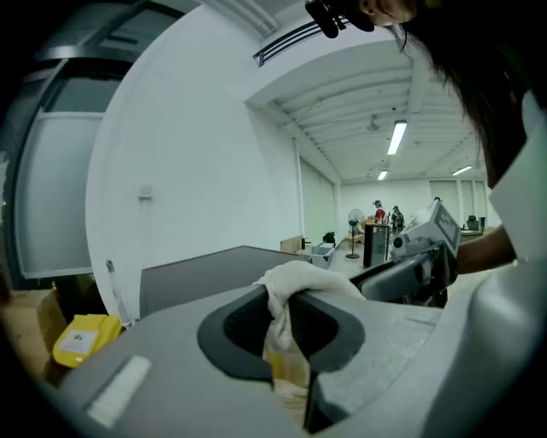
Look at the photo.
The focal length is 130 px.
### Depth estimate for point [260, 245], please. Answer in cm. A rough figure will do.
135 cm.

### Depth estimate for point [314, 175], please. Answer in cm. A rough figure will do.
321 cm.

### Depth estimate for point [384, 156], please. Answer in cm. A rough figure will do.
271 cm.

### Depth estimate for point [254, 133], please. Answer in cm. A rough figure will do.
127 cm.

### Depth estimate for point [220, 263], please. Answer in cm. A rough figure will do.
52 cm.

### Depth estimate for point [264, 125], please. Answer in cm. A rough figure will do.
141 cm.

